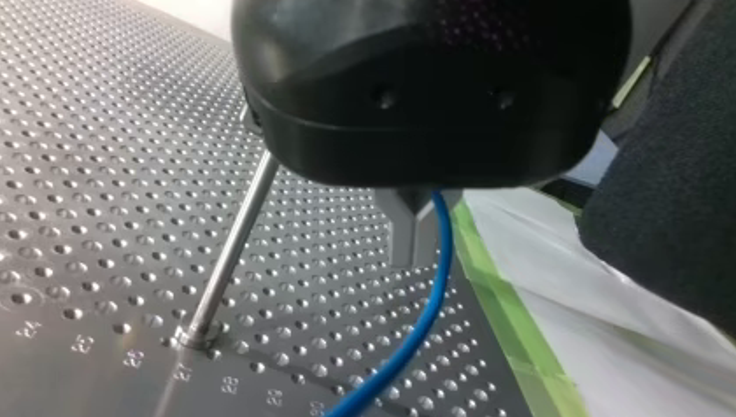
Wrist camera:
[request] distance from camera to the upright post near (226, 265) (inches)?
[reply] ~8.9 inches
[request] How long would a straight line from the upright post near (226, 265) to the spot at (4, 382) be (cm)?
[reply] ~8.6 centimeters
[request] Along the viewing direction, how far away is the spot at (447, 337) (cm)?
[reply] ~33.9 centimeters
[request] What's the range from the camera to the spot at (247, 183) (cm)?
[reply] ~40.7 centimeters
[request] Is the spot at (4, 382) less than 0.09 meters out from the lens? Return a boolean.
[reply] False
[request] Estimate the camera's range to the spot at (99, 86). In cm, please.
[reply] ~44.0 centimeters
